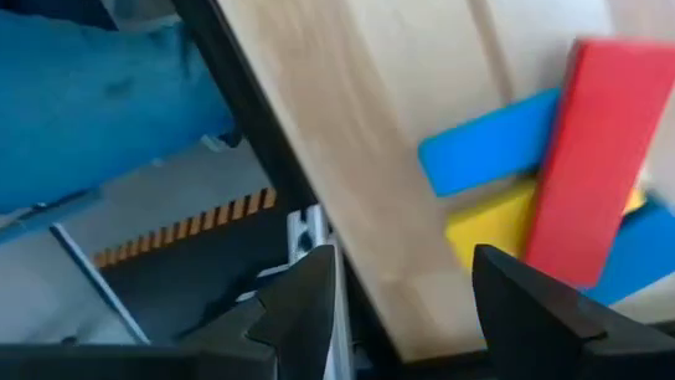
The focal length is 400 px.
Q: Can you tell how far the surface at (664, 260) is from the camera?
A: The camera is 15 cm from the surface at (664, 260).
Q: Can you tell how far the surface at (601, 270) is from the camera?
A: The camera is 15 cm from the surface at (601, 270).
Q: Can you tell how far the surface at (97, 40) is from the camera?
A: The camera is 48 cm from the surface at (97, 40).
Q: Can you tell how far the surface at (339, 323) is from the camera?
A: The camera is 19 cm from the surface at (339, 323).
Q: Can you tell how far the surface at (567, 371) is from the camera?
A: The camera is 6 cm from the surface at (567, 371).
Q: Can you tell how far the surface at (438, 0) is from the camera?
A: The camera is 15 cm from the surface at (438, 0).
